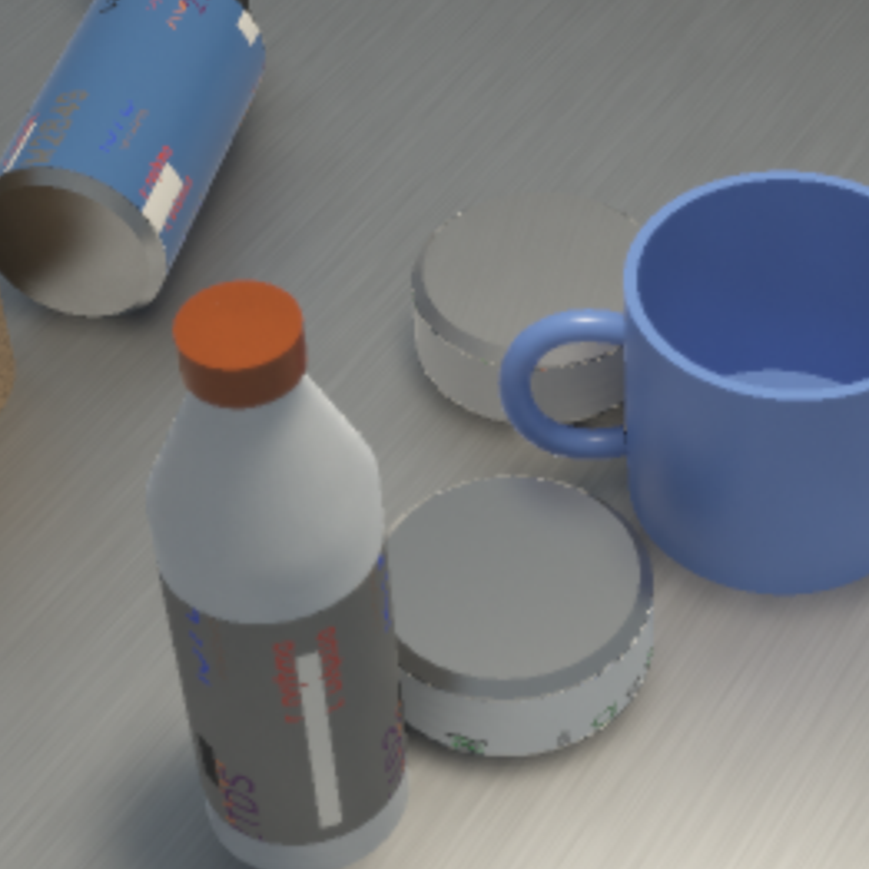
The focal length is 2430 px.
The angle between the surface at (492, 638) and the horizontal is 0 deg.
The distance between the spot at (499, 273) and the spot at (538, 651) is 159 mm.
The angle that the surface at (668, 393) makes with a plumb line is 1 deg.
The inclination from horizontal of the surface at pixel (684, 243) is 90 deg.
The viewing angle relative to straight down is 44 deg.
